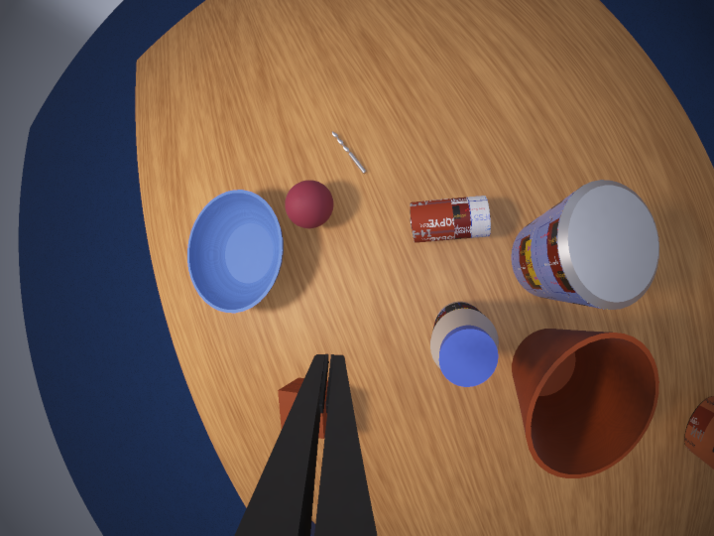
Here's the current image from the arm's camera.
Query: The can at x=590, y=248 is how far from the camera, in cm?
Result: 12.2 cm
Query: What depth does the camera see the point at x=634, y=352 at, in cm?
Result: 13.0 cm
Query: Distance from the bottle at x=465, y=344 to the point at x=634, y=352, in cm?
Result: 11.1 cm
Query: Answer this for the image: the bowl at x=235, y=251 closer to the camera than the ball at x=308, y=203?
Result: No
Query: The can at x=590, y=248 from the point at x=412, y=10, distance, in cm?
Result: 32.5 cm
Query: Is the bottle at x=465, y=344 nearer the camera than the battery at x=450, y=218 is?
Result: Yes
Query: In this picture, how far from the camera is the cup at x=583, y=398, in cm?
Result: 18.7 cm
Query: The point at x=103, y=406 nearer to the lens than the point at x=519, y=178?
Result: No
